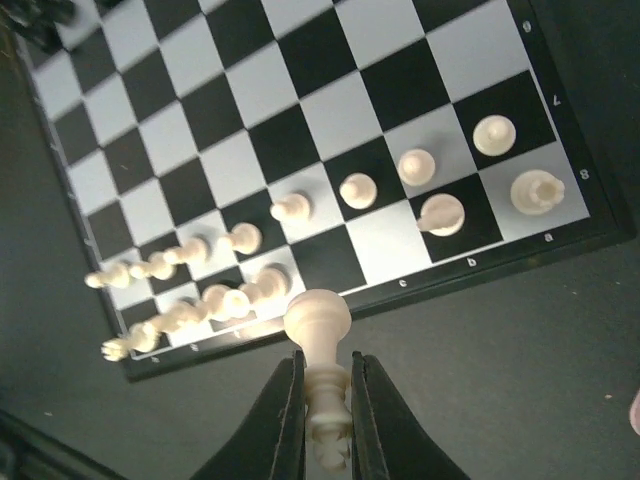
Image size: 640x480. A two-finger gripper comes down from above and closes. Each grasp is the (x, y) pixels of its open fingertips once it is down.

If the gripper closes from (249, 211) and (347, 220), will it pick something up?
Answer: Yes

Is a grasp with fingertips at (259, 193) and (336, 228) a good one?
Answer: Yes

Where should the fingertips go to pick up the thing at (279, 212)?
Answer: [[279, 175], [306, 247]]

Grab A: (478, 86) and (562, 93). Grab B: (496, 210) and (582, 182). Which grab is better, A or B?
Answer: B

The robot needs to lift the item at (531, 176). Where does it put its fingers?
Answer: [[490, 193], [583, 192]]

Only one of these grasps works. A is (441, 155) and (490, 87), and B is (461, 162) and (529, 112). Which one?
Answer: B

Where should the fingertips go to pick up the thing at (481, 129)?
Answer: [[471, 172], [518, 100]]

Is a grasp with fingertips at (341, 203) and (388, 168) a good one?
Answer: No

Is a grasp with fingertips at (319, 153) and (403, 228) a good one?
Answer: Yes

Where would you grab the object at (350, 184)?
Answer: [[335, 168], [386, 213]]

